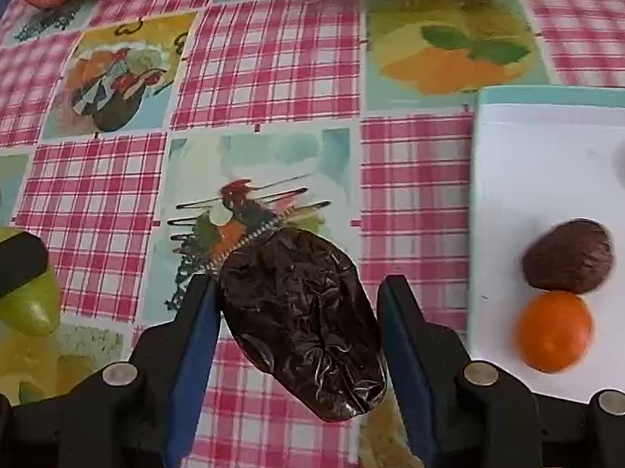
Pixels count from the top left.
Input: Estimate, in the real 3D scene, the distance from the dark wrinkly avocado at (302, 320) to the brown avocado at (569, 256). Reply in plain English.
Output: As the crow flies, the dark wrinkly avocado at (302, 320) to the brown avocado at (569, 256) is 5.3 inches.
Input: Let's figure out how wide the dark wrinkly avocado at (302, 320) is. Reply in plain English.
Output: The true width of the dark wrinkly avocado at (302, 320) is 1.3 inches.
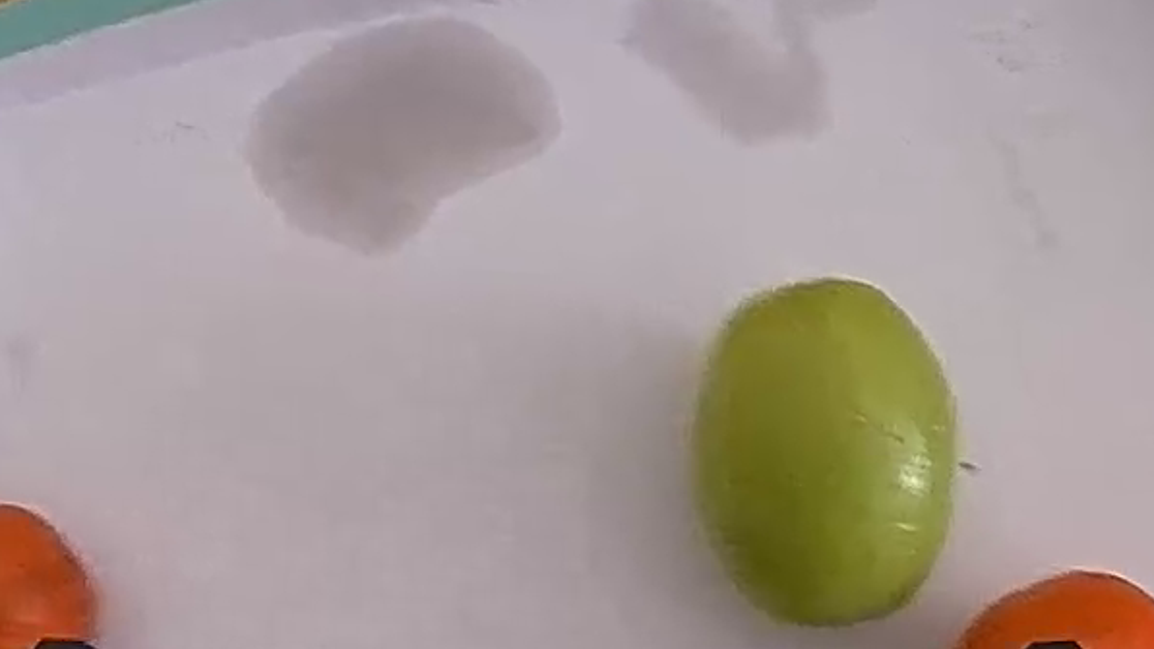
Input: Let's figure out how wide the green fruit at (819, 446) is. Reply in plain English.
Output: The true width of the green fruit at (819, 446) is 1.5 inches.
